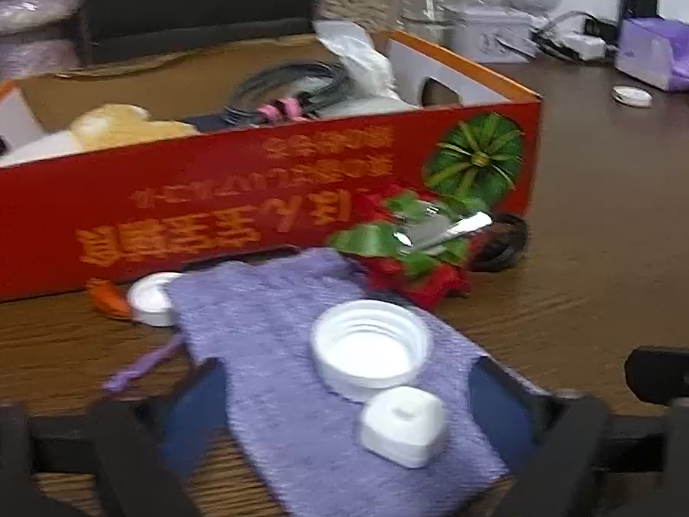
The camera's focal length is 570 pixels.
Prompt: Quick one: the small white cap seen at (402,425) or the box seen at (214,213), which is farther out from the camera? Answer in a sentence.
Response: In this photo, of the box seen at (214,213) and the small white cap seen at (402,425), the more distant one is the box.

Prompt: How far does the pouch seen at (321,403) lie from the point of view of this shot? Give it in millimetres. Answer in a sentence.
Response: The depth of the pouch seen at (321,403) is 190 mm.

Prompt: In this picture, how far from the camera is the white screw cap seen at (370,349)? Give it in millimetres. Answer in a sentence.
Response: The white screw cap seen at (370,349) is at a depth of 198 mm.

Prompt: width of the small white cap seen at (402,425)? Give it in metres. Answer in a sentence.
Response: A gripper closing on the small white cap seen at (402,425) needs an opening of about 0.028 m.

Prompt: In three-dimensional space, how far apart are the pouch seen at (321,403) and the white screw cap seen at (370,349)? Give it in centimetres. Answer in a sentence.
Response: The distance from the pouch seen at (321,403) to the white screw cap seen at (370,349) is 2.6 cm.

